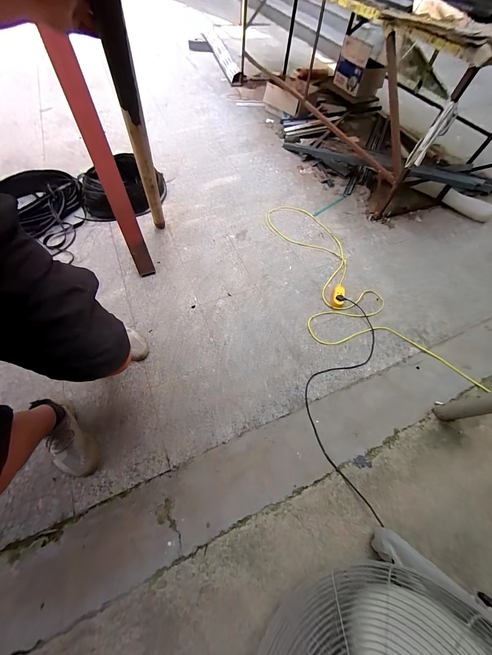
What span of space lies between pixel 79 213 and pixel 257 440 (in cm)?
150.2

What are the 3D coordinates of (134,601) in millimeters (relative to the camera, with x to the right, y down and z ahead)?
(-286, 703, 600)

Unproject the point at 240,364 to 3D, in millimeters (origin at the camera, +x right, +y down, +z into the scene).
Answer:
(-23, 155, 969)

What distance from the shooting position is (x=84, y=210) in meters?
1.30

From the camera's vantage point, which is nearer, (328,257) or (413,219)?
(328,257)

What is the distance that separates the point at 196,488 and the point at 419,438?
78.0cm

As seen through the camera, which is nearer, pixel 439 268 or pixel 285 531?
pixel 285 531

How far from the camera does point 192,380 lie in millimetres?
923

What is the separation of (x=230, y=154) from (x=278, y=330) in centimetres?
137.9

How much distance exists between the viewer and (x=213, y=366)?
0.96 metres

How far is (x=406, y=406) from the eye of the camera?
0.89m

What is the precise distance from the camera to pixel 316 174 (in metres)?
1.59

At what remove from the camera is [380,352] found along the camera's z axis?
104.0 centimetres

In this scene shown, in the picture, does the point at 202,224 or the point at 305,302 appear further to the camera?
the point at 202,224

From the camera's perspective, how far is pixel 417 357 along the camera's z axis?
104.1cm

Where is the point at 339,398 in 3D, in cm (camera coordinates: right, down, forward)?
(37.0, 28.2, 92.6)

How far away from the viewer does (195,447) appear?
818 millimetres

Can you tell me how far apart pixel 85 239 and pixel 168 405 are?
3.236 ft

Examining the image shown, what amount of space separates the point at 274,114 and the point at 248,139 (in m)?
0.39

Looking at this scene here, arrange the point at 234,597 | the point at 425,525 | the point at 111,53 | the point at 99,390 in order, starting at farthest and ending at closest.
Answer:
the point at 99,390, the point at 425,525, the point at 234,597, the point at 111,53

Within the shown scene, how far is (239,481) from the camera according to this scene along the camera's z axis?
744 millimetres

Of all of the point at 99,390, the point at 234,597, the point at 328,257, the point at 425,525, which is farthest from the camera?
the point at 328,257

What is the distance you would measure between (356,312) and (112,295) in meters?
1.15
